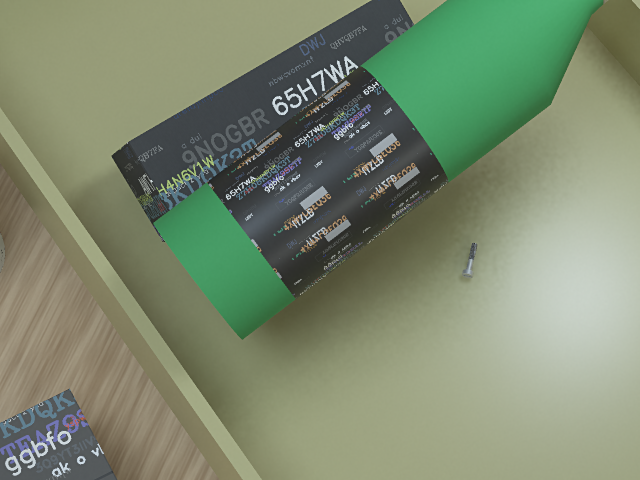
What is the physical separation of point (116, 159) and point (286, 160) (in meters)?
0.166

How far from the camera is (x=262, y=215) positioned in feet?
3.449

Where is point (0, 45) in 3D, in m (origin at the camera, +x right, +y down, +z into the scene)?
(-0.220, -0.134, 1.261)

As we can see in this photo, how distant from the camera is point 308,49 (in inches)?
45.44

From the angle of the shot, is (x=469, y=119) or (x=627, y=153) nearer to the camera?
(x=469, y=119)

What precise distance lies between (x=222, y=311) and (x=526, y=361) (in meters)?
0.219

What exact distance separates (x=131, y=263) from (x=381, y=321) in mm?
167

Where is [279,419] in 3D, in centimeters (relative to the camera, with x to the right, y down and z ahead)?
(-2.5, 11.2, 114.4)

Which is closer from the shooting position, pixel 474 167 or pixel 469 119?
pixel 469 119

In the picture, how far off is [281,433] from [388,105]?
22.5 centimetres

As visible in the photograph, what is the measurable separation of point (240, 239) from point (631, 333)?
280 mm

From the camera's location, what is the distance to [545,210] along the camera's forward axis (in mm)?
1209

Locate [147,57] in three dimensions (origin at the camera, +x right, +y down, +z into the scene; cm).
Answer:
(-11.9, -12.6, 125.7)

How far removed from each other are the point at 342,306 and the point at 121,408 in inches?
6.13

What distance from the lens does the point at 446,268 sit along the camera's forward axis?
3.904 ft

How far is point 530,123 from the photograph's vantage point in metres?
1.238

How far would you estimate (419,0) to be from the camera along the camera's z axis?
4.198ft

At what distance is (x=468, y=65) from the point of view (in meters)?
1.055

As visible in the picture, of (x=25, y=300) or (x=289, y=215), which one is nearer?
(x=289, y=215)

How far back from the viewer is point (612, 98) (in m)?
1.247

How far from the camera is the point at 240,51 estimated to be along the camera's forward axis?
1.260 metres
